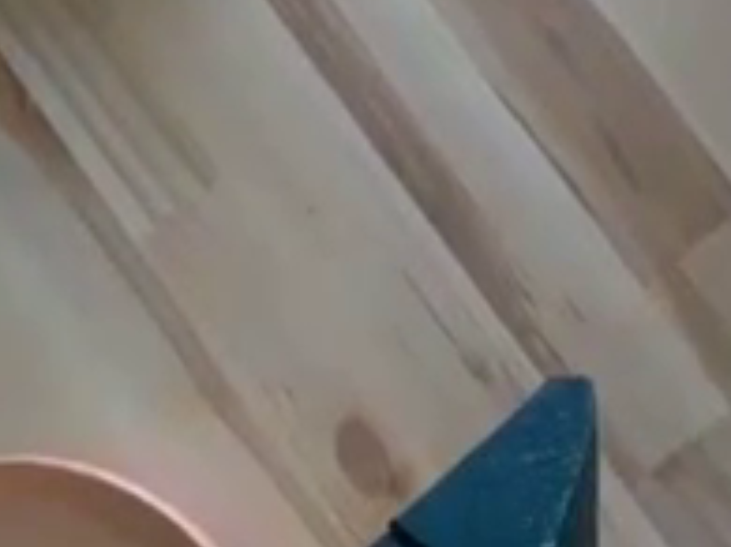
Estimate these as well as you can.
What's the distance from my viewpoint to the spot at (387, 492)?

Approx. 41.8 cm

In this picture, how far from the camera is the spot at (279, 159)?

Approx. 42.8 cm

Tell me how far into the scene the spot at (402, 451) sits, measured from the camera.

Approx. 41.6 cm

Give the depth of the spot at (699, 279) relative to the camera.

Approx. 38.5 cm

Where along the depth axis is the spot at (290, 177), counting from the camera?

Approx. 42.7 cm

From the spot at (290, 177), how far is the spot at (695, 290)?

Approx. 14.3 cm

how far is it the spot at (279, 159) to the spot at (402, 451)

Approx. 10.8 cm

Tell me the distance from the viewpoint to the spot at (196, 335).

Approx. 43.8 cm

